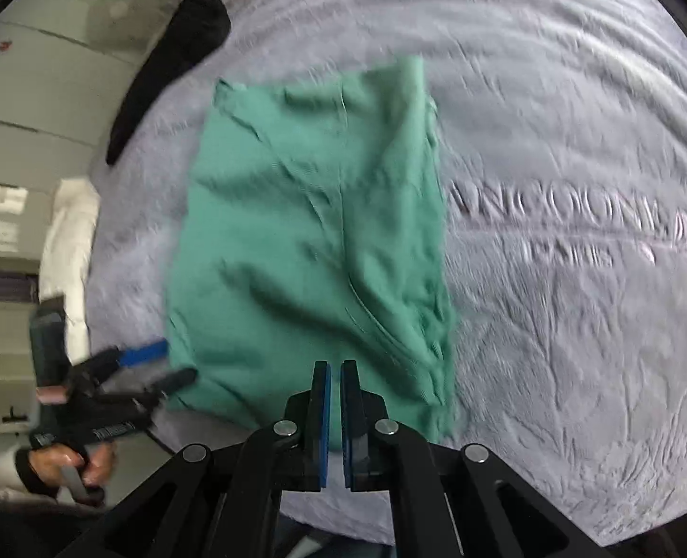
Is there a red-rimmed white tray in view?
No.
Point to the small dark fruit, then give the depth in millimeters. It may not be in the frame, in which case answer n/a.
n/a
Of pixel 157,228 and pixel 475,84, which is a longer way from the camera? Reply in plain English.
In terms of distance to the camera, between pixel 157,228 and pixel 475,84 the larger belongs to pixel 157,228.
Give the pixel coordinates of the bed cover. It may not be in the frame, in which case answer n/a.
579,352
